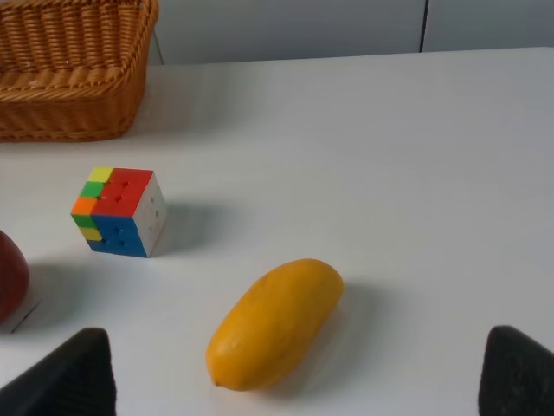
Would you say the cube at 119,211 is less than 200 millimetres from the gripper's fingertips?
no

L/R offset to the mango at 266,334 from the tips (millimeters)?
5 millimetres left

Can you tell how far the mango at 266,334 is from the camera (millimeters)?
approximately 340 millimetres

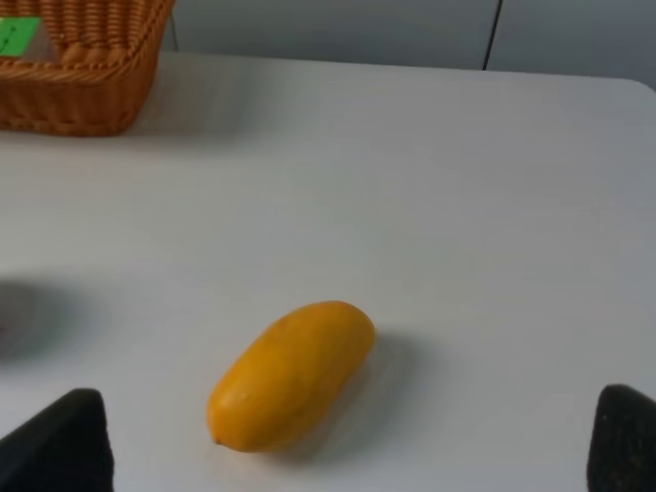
Would you say the mango at 279,390 is less than 99 millimetres from the gripper's fingertips?
no

